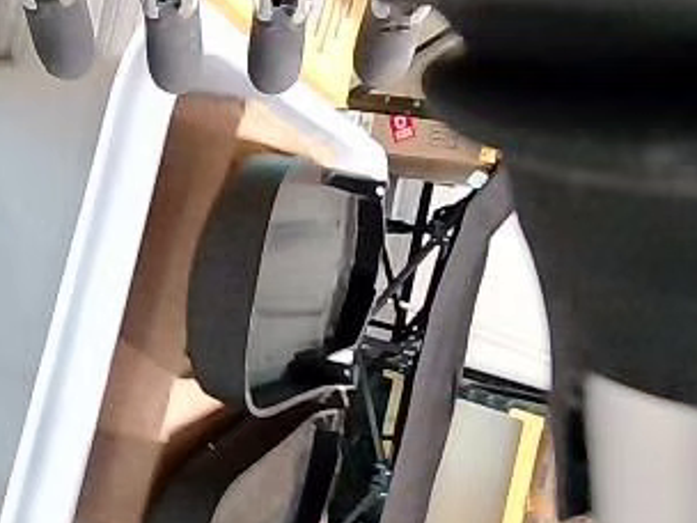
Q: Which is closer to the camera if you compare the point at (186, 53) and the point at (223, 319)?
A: I'd say the point at (186, 53).
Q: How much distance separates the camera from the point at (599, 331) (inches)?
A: Around 2.7 inches.
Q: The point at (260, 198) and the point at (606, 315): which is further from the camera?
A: The point at (260, 198).
